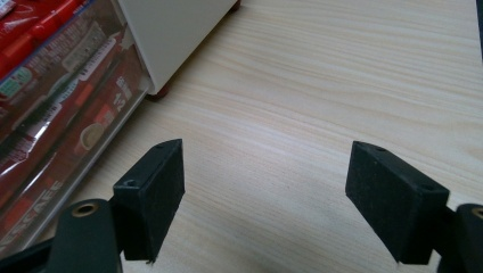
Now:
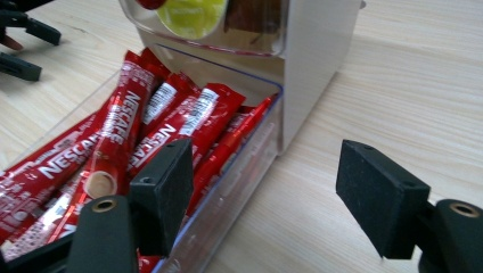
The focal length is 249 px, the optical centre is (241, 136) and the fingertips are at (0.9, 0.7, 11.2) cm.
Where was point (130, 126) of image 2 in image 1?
out of view
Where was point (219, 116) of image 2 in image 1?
[16, 23]
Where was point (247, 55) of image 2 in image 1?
out of view
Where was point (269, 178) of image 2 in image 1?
[143, 122]
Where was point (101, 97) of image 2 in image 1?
out of view
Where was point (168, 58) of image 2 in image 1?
out of view
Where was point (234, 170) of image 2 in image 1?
[37, 95]
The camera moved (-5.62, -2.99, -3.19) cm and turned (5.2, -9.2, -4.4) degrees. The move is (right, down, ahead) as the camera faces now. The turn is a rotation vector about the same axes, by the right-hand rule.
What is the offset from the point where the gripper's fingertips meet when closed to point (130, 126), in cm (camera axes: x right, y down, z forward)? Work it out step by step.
Match in image 1: out of view, so can't triangulate
Depth: about 14.2 cm
Right of the camera = (x - centre x) * depth / focal length = (130 - 241) * 14.2 / 249 = -6.3 cm
Down from the camera = (y - centre y) * depth / focal length = (126 - 136) * 14.2 / 249 = -0.6 cm
From the fingertips = (right, down, depth) - fingertips = (-6.3, -0.6, 14.2) - (0.9, 0.7, 11.2) = (-7.2, -1.3, 3.0) cm
Between the fingers? no
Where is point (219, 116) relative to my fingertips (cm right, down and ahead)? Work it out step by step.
Match in image 1: (16, 23)
Lens distortion: small
With the camera's turn undone = (16, 23) rotated by (-5.2, 9.2, 4.4) degrees = (93, 47)
Disparity in x = 93 - 219 = -126 px
Pixels from centre = 93 - 241 = -148 px
Depth = (focal length * move right - pixels from centre * move ahead) / disparity = (249 * (-5.62) - (-148) * (-3.19)) / (-126) = (-1399.38 - 472.12) / (-126) = -1871.5 / (-126) = 14.9 cm
Right of the camera = (x - centre x) * depth / focal length = (219 - 241) * 14.9 / 249 = -1.3 cm
Down from the camera = (y - centre y) * depth / focal length = (116 - 136) * 14.9 / 249 = -1.2 cm
From the fingertips = (right, down, depth) - fingertips = (-1.3, -1.2, 14.9) - (0.9, 0.7, 11.2) = (-2.2, -1.9, 3.7) cm
Between the fingers? no
